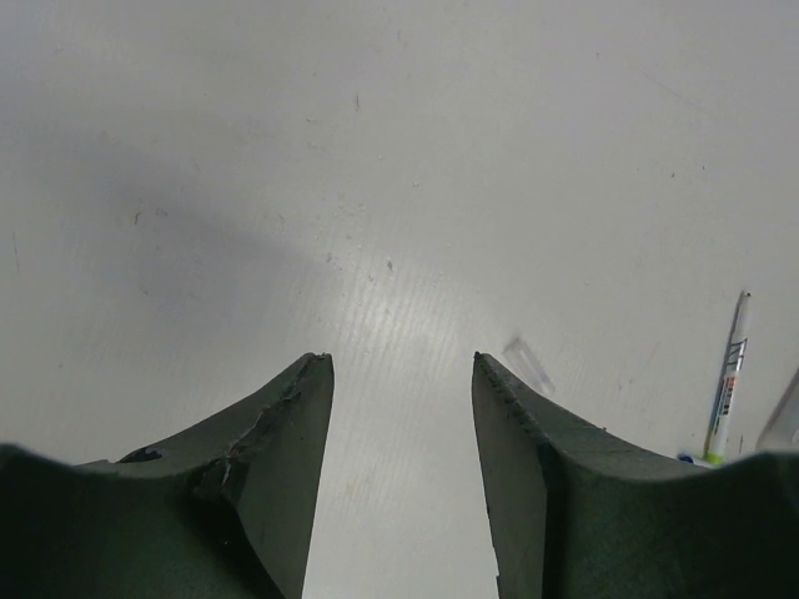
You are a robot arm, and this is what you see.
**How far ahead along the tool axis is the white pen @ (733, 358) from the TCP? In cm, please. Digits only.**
12.4

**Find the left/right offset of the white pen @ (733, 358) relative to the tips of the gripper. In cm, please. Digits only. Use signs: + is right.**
25.0

